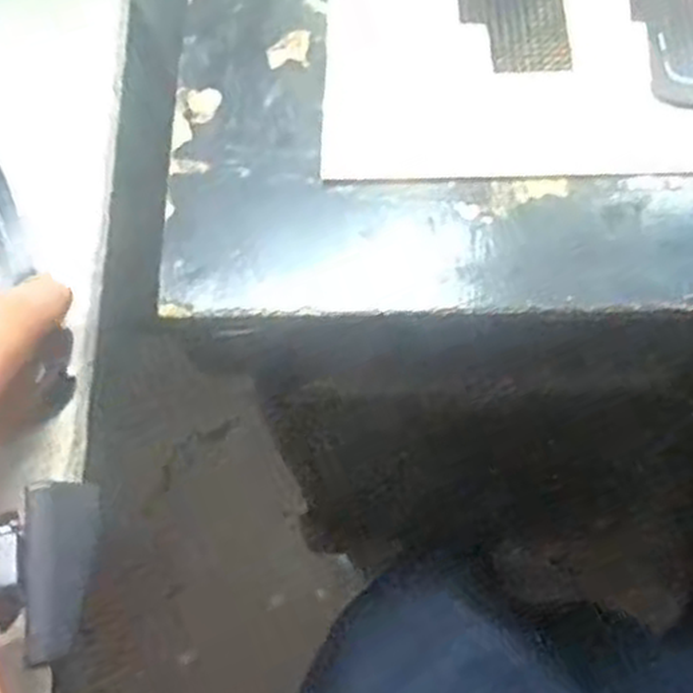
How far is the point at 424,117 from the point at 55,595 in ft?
0.936

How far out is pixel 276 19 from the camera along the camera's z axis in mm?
507

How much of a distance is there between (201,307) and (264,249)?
0.042 metres

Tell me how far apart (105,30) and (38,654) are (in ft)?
1.191

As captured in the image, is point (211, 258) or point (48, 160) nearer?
point (211, 258)

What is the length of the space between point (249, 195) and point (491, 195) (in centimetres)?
12.3

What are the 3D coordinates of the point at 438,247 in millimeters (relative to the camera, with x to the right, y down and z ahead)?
(46, -49, 448)

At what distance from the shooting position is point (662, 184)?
0.451 m

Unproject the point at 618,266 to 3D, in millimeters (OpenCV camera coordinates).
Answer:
(135, -40, 440)

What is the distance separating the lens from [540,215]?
45.0 centimetres

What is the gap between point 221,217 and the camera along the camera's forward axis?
18.28 inches

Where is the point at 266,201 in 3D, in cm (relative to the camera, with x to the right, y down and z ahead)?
(-4.0, -7.4, 46.6)

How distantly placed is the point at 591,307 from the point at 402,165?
12.1 cm

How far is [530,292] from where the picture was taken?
435 millimetres

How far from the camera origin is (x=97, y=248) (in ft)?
1.642

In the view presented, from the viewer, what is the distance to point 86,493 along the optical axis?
14.99 inches

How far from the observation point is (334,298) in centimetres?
44.3

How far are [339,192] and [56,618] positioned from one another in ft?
0.774

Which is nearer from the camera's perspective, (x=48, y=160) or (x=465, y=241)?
(x=465, y=241)

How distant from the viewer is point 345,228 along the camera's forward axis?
457mm
